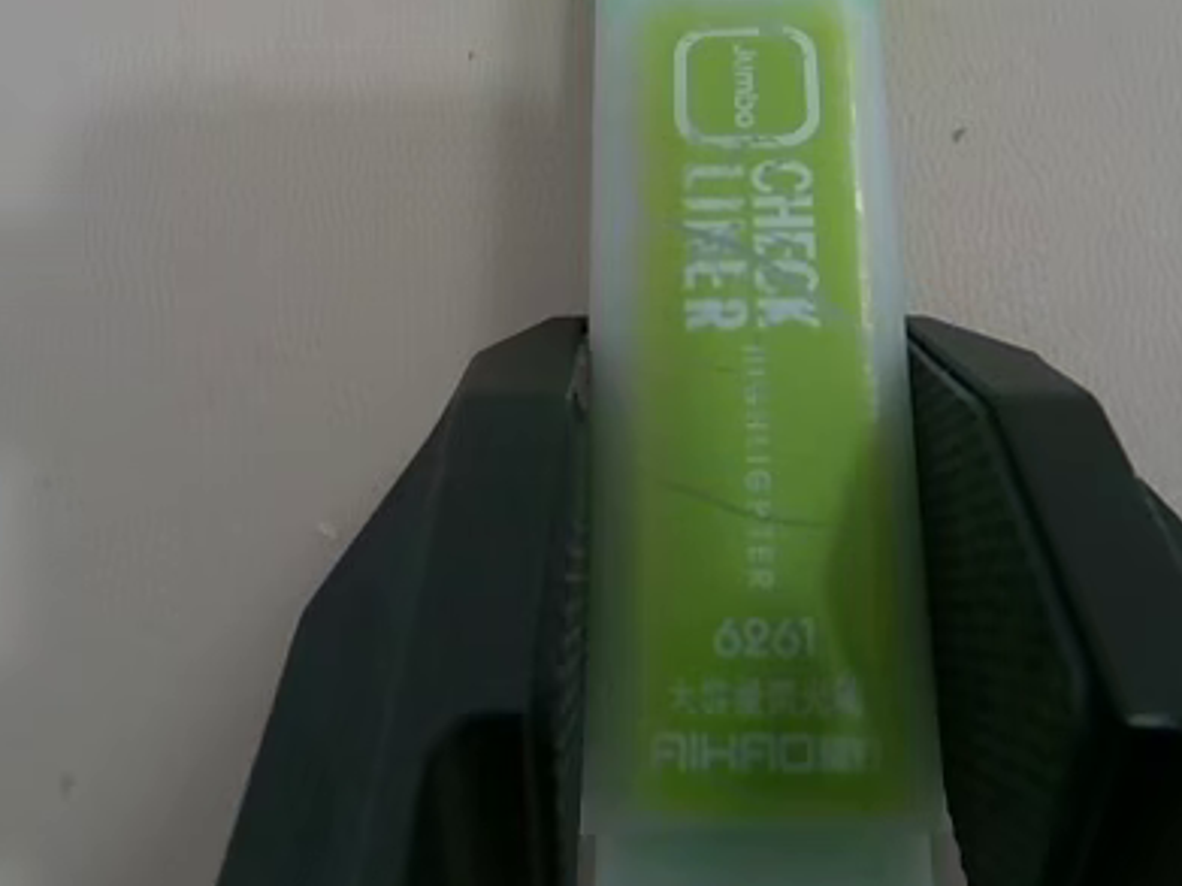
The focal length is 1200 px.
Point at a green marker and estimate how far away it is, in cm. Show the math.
Pixel: (751, 343)
Edge pixels: (591, 294), (899, 294)
Apparent size = 899 − 591 = 308 px
True size ≈ 2.4 cm
Depth = focal length × true size ÷ apparent size = 1200 × 2.4 ÷ 308 = 9.4 cm
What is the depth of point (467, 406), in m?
0.075
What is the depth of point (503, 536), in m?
0.066
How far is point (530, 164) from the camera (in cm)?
11.0
